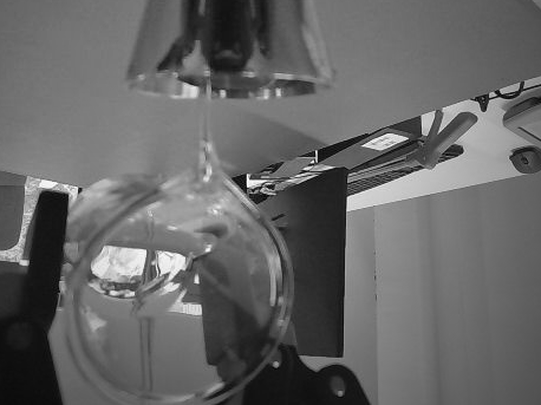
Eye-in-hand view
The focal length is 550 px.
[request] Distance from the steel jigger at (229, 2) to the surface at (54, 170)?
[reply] around 1.102 m
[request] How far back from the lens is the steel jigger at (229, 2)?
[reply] around 0.108 m
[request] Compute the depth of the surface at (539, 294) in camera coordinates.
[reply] around 2.540 m
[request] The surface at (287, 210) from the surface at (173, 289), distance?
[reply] around 0.958 m
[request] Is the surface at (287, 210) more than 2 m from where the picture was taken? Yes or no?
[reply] no
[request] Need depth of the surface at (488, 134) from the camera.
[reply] around 1.117 m
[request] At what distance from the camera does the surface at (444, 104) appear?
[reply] around 0.760 m
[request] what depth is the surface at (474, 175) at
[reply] around 1.387 m
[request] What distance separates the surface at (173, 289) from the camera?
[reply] around 0.127 m
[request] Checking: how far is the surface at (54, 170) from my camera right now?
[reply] around 1.123 m
